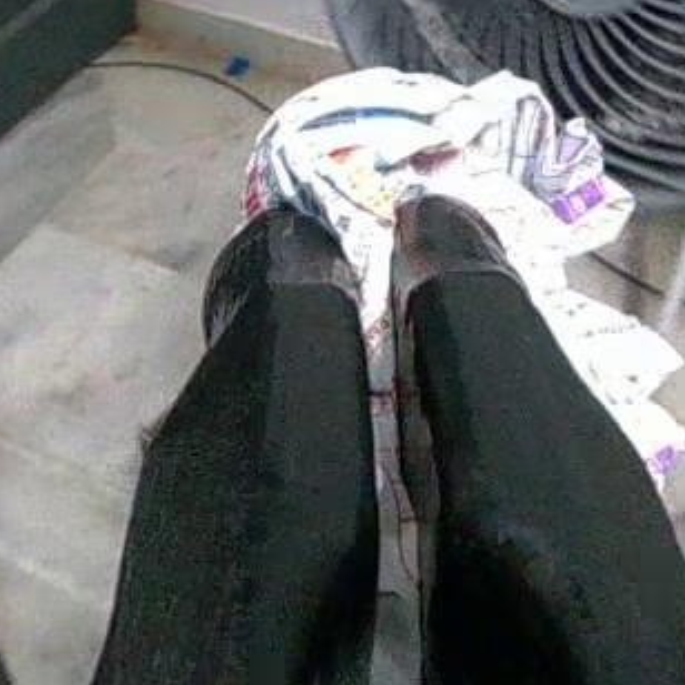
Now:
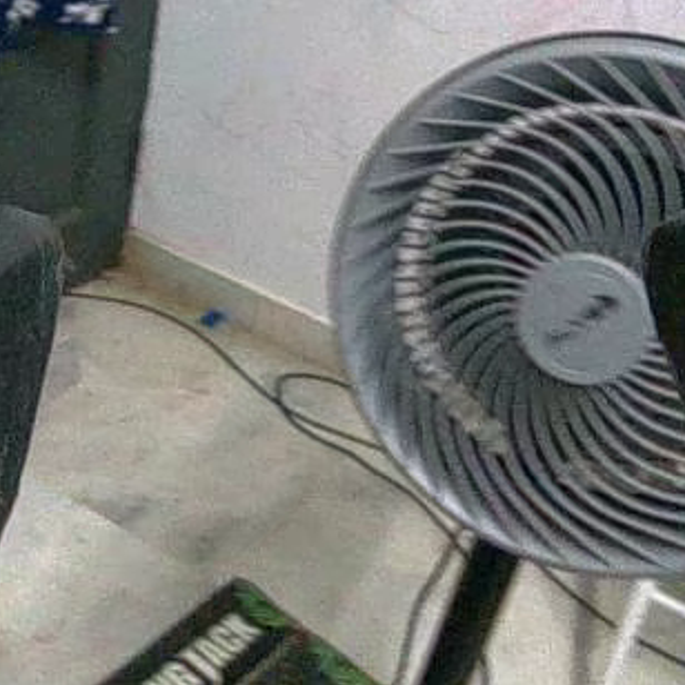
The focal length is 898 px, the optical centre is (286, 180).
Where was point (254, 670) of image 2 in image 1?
hidden
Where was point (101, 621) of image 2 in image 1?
[176, 354]
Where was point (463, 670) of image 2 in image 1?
hidden
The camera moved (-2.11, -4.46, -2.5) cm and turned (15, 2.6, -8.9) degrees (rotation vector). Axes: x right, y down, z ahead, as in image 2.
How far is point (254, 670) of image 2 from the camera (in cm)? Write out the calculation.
In image 1: hidden, so can't triangulate
Depth by eye ≈ 81.1 cm
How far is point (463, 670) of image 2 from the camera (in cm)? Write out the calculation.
In image 1: hidden, so can't triangulate
Depth by eye ≈ 67.7 cm
